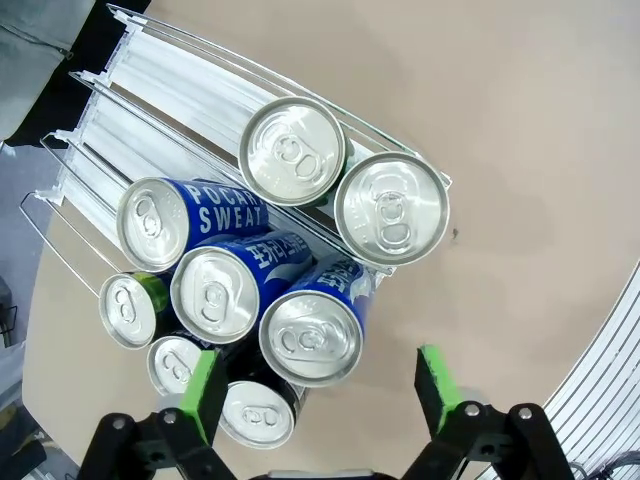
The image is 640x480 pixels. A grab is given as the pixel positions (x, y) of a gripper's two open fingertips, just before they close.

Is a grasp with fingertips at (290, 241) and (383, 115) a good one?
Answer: Yes

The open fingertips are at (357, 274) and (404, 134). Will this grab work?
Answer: Yes

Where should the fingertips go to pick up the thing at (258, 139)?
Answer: [[317, 233], [376, 131]]

